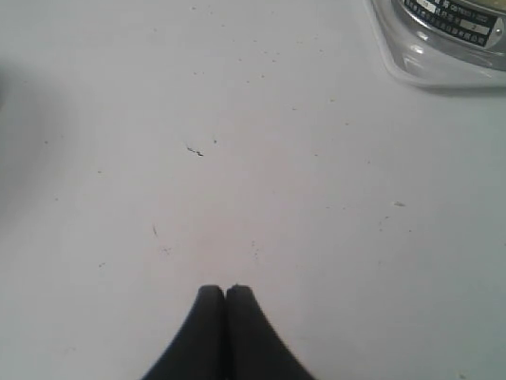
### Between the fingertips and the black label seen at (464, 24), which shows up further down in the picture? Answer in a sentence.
The fingertips are further down in the picture.

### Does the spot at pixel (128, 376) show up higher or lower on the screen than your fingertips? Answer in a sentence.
The spot at pixel (128, 376) is lower in the photo.

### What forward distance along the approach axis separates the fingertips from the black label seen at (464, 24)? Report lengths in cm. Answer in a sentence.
The black label seen at (464, 24) lies ahead of the gripper tips, along the gripper axis, by 26.8 cm.

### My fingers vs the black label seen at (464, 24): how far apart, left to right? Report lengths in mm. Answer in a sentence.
Measured sideways from the fingers, the position of the black label seen at (464, 24) is 180 mm to the right.

